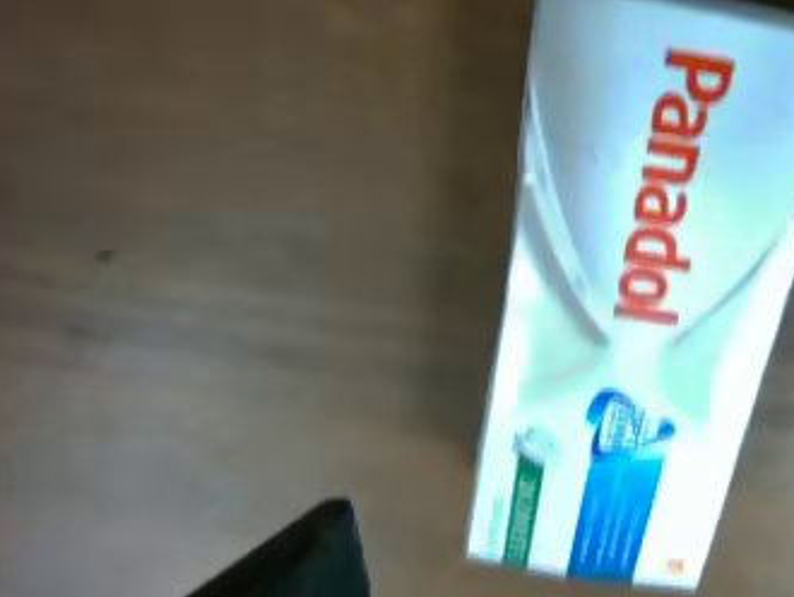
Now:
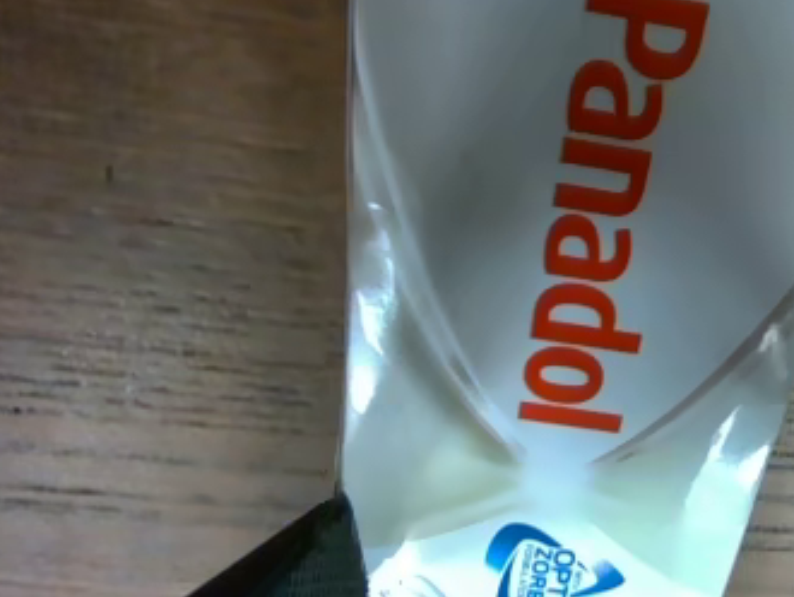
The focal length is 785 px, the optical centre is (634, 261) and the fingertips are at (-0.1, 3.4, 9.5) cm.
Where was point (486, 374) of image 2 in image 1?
[595, 285]
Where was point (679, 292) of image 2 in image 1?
[716, 231]
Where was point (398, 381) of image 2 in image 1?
[539, 289]
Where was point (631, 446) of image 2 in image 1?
[684, 335]
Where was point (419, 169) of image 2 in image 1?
[562, 154]
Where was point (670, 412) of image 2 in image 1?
[708, 311]
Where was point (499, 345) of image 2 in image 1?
[603, 266]
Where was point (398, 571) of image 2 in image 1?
[526, 423]
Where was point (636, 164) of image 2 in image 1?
[690, 153]
